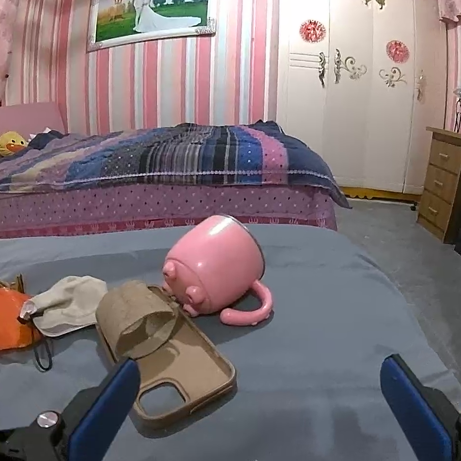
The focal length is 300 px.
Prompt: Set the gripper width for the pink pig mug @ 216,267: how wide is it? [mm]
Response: 100mm

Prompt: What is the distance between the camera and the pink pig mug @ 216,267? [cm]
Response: 23.9cm

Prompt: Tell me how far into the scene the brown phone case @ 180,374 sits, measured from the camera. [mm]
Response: 199mm

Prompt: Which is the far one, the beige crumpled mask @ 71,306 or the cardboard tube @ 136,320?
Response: the beige crumpled mask

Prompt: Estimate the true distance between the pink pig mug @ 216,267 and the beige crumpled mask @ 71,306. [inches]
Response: 5.5in

